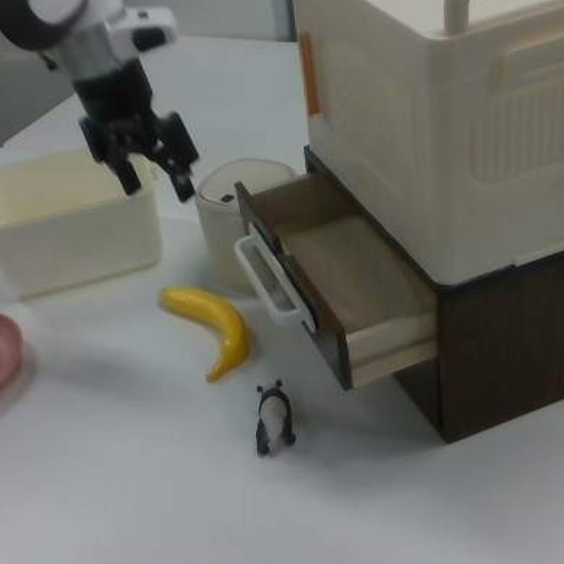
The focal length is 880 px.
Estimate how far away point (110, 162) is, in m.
1.001
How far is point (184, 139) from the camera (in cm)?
92.2
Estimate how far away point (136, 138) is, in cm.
93.6
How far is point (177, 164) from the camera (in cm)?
92.4
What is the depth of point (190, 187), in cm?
95.7
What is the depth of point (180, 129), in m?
0.917
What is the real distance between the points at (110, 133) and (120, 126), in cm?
1.4
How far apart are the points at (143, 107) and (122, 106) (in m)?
0.025
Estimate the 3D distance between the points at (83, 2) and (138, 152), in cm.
19.0
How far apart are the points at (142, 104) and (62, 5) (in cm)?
15.5
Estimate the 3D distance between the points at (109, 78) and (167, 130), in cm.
7.8
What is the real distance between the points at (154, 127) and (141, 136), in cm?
2.1
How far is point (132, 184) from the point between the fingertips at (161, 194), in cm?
4.5
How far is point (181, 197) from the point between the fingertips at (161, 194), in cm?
5.1
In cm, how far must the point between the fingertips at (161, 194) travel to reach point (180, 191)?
5.3
